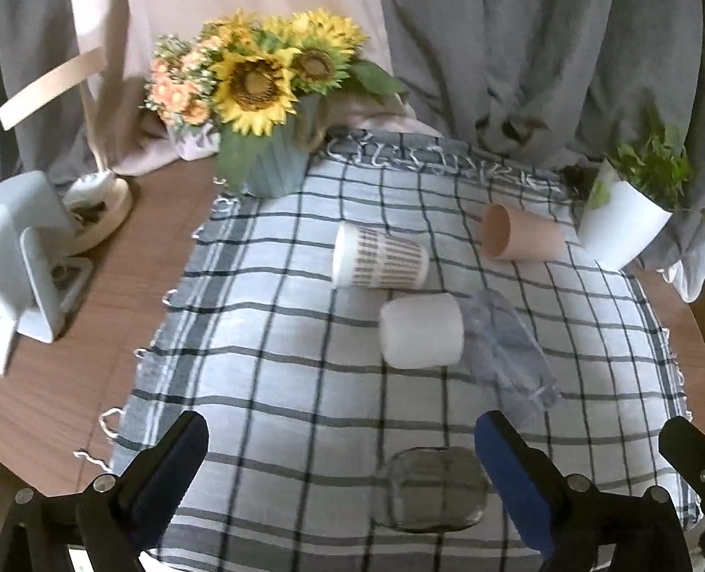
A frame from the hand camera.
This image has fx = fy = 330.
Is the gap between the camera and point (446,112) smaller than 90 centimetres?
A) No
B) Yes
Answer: B) Yes
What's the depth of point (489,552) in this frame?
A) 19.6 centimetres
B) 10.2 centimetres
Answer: A) 19.6 centimetres
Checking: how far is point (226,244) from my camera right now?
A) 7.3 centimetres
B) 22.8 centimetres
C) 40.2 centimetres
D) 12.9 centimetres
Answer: C) 40.2 centimetres
